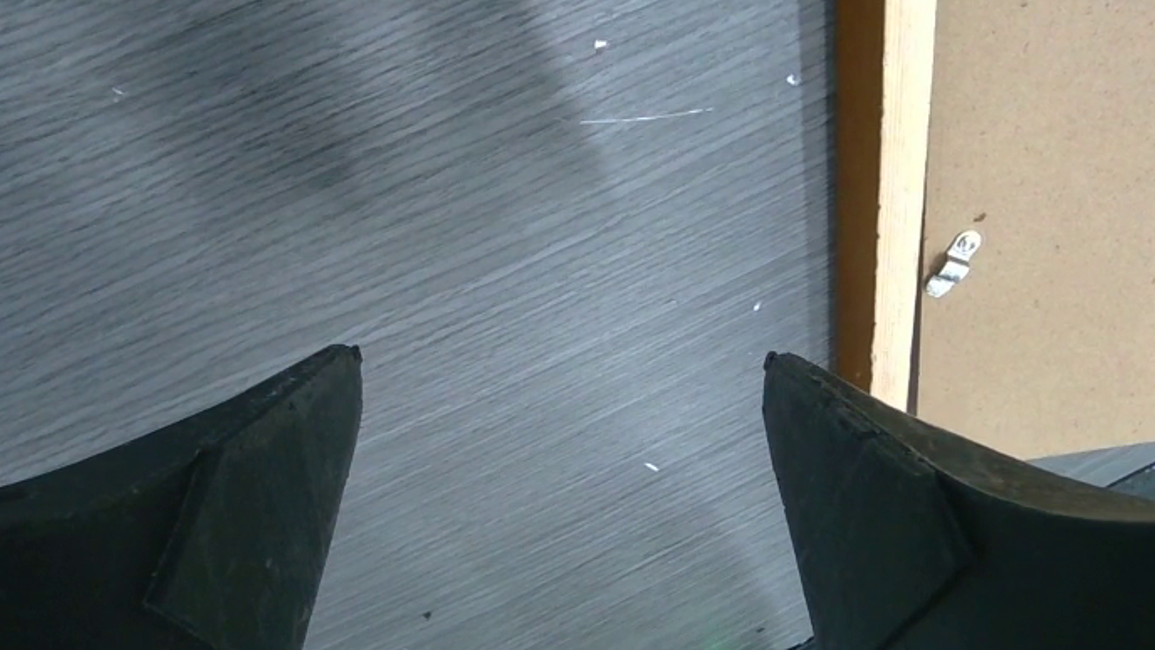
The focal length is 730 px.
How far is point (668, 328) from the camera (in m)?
0.23
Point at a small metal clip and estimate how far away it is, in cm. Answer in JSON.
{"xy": [951, 276], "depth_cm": 24.4}
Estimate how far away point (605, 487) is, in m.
0.25
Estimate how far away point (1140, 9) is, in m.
0.21
